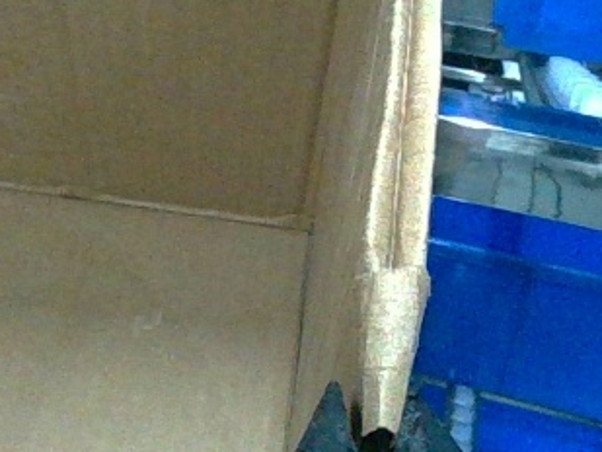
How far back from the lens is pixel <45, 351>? About 28.9 centimetres.
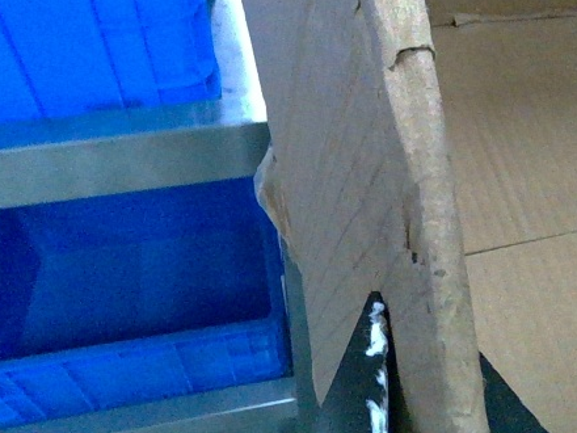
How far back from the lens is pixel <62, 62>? About 42.0 centimetres.
